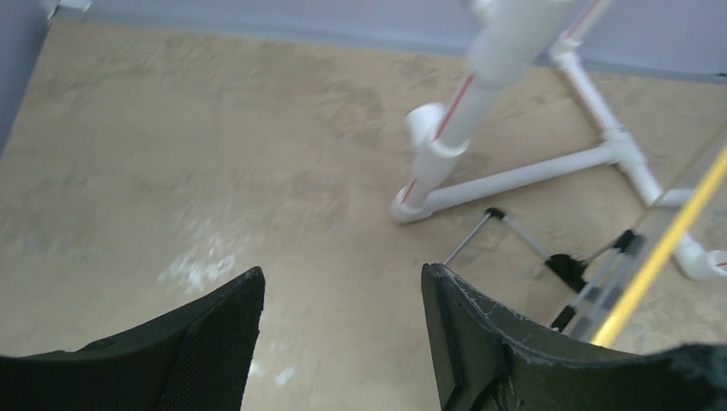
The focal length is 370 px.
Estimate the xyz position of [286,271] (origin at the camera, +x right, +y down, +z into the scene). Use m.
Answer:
(-0.094, 0.072, 0.418)

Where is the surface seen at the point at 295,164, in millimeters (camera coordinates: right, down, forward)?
(-94, -56, 468)

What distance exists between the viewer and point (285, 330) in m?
0.395

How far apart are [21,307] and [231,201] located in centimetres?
22.3

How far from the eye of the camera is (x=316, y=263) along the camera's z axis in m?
0.427

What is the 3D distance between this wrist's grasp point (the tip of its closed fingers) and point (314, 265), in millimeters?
286

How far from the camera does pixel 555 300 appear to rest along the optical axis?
1.506 ft

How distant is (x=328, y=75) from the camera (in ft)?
1.737

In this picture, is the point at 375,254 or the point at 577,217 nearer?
the point at 375,254

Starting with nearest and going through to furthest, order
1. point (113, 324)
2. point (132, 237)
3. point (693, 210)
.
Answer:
point (693, 210), point (113, 324), point (132, 237)

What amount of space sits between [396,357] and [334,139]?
0.919 ft

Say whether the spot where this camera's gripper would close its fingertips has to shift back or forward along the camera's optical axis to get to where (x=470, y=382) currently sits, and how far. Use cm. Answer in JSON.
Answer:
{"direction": "back", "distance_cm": 6.6}

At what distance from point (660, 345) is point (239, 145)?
1.932 ft

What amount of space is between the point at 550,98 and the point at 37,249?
70.6 centimetres

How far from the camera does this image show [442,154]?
0.290 metres

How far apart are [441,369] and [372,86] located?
0.480 metres

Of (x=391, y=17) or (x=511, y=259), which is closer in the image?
(x=511, y=259)

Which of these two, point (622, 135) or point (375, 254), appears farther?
point (622, 135)

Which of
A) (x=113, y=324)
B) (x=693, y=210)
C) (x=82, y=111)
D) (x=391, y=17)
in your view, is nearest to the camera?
(x=693, y=210)

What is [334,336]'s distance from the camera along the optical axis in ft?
1.317

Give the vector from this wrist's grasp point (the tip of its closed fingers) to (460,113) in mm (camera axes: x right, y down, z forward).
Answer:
(70, -89, 100)

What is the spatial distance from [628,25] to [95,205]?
2.624ft

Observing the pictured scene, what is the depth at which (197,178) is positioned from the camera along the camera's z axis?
44.1 centimetres

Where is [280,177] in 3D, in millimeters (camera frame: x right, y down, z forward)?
(-110, -39, 459)

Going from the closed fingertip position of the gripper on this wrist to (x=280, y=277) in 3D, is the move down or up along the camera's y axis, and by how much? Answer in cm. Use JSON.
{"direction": "down", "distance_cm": 5.4}

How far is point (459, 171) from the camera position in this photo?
0.505 meters

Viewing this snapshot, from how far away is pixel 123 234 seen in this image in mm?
403
